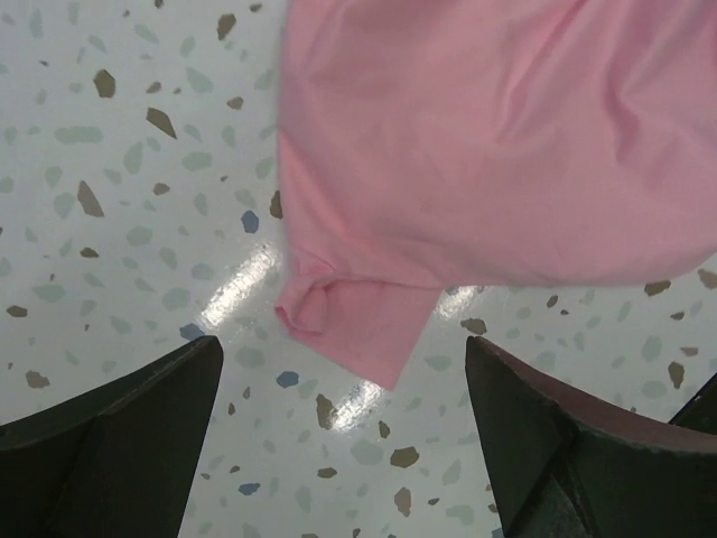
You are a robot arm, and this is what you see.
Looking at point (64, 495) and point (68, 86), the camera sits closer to point (64, 495).
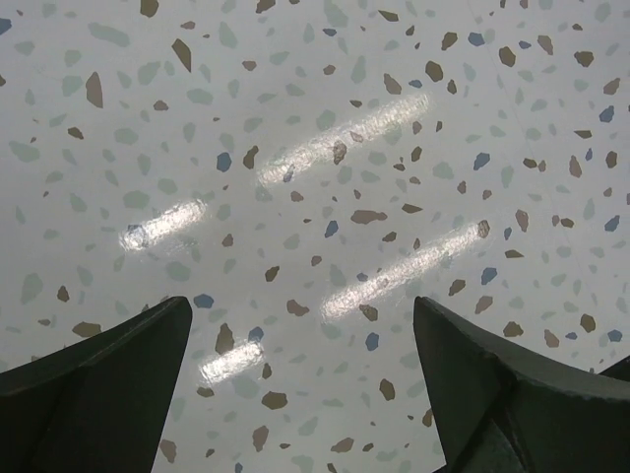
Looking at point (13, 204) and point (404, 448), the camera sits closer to point (13, 204).
